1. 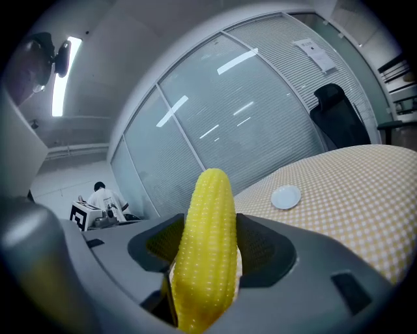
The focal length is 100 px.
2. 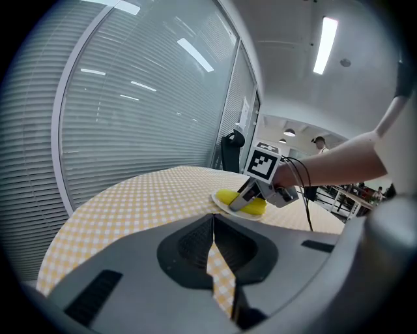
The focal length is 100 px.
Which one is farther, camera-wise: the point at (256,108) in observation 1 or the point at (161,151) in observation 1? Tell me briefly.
The point at (161,151) in observation 1, by depth.
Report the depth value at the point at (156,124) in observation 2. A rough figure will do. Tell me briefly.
Maybe 45 centimetres.
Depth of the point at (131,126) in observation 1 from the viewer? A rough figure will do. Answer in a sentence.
It's 129 centimetres away.
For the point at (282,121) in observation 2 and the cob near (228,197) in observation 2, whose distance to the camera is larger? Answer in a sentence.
The point at (282,121) in observation 2 lies farther out.
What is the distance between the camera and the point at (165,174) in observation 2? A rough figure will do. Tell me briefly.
42 centimetres or so.
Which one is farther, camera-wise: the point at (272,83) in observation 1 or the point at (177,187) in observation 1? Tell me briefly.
Looks like the point at (177,187) in observation 1.
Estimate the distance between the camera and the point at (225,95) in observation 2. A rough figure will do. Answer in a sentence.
The point at (225,95) in observation 2 sits about 86 centimetres away.
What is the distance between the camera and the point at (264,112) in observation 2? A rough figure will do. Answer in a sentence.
It's about 237 centimetres away.
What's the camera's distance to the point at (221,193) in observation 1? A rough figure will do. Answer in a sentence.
It's about 9 centimetres away.
